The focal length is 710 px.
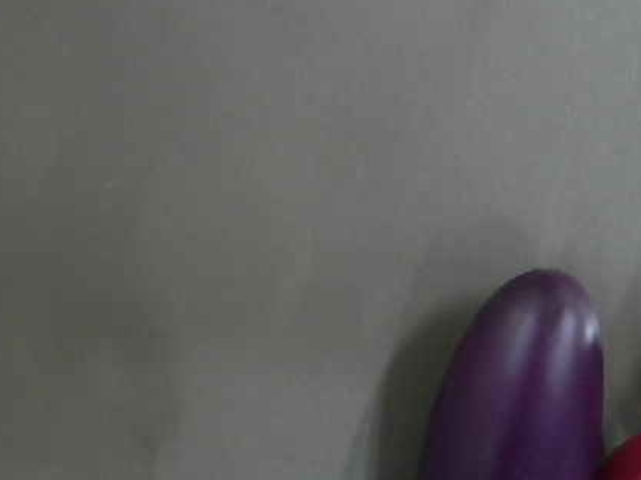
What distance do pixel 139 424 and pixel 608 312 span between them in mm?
130

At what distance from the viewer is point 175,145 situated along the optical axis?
17.7 centimetres

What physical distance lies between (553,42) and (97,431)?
15.5 centimetres

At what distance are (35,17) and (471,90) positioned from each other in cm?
10.8

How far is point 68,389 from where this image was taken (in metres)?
0.177

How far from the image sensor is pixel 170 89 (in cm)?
17.6

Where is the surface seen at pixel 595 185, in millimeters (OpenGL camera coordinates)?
(77, 15, -194)

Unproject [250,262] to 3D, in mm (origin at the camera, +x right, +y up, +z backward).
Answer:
(-18, -6, -182)

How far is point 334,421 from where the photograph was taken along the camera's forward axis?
0.615 feet

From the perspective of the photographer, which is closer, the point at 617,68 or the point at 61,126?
the point at 61,126

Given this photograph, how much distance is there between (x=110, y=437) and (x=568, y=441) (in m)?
0.110

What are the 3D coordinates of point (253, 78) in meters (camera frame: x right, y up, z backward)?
(-0.017, 0.040, -0.179)

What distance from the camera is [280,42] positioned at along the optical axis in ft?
0.587

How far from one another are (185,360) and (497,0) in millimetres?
124

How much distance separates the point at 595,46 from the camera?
0.191 m

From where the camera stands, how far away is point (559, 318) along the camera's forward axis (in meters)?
0.163

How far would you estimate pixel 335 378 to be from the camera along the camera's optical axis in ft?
0.613

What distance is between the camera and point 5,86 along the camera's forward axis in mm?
170

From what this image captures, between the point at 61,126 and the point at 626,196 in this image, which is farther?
the point at 626,196

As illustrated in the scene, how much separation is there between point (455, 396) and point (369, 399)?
0.093 ft
